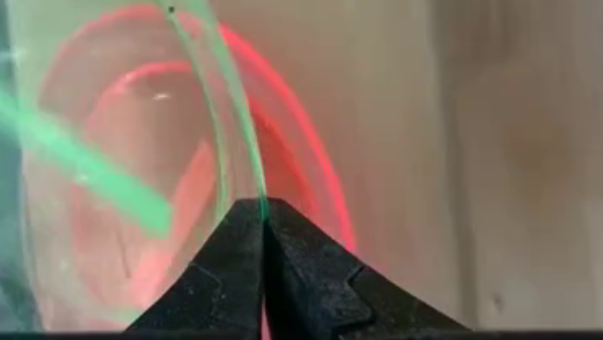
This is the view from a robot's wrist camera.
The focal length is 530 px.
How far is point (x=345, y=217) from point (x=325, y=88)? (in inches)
2.9
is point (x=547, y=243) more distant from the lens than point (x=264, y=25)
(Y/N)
N.
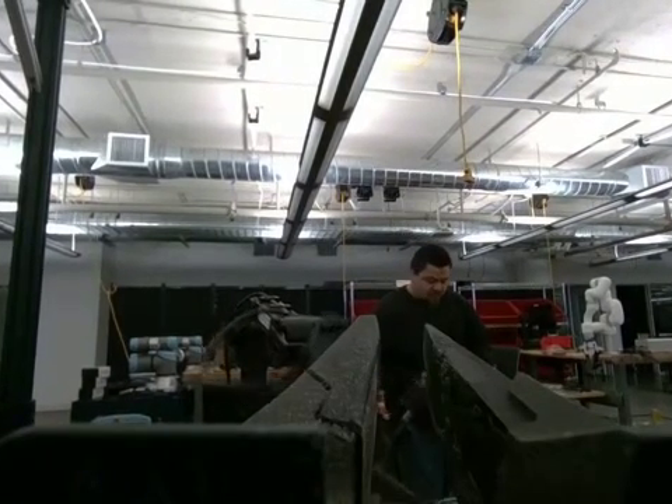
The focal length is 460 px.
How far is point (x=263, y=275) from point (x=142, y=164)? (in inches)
72.1
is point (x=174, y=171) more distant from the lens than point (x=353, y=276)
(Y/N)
N.
